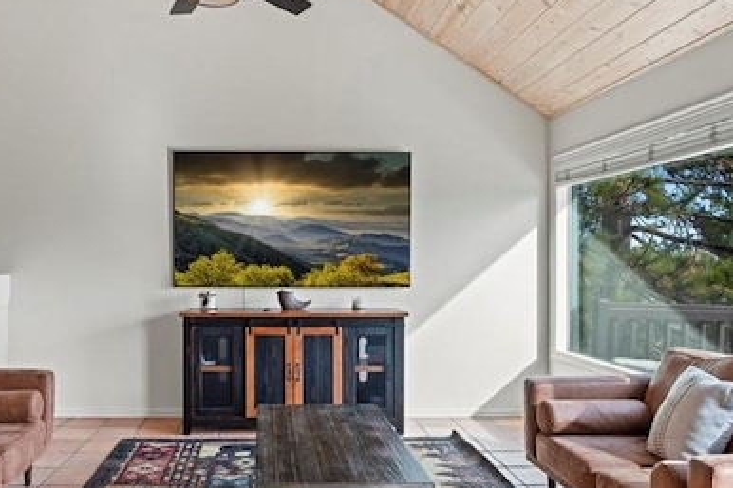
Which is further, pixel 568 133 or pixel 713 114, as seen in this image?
pixel 568 133

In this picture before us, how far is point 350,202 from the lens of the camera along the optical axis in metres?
5.15

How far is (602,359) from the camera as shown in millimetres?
4926

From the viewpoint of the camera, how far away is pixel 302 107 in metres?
5.13

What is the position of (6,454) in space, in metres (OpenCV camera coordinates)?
(-1.66, 0.97, 2.79)

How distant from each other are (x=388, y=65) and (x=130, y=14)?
2.06 metres

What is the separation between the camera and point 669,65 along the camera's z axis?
4039 millimetres

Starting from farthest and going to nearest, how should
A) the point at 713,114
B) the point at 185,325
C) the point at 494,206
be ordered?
the point at 494,206 → the point at 185,325 → the point at 713,114

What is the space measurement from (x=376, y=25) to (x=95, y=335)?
3284 millimetres

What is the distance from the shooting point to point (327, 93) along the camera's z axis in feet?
16.9

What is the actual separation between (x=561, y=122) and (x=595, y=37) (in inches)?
49.3

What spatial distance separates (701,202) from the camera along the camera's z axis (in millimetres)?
3961

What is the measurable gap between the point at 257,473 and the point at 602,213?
346 centimetres

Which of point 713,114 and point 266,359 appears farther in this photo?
point 266,359

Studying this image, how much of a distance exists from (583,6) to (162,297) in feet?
11.4

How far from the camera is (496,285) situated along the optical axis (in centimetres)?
540

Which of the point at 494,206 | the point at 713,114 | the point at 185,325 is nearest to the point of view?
the point at 713,114

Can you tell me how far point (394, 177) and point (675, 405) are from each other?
9.11 feet

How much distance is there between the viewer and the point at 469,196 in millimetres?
5350

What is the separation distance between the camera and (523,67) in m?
4.91

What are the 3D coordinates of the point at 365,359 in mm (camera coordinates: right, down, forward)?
(-20, 849, 4769)

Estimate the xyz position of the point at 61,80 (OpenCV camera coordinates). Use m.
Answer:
(-2.38, -1.28, 4.85)
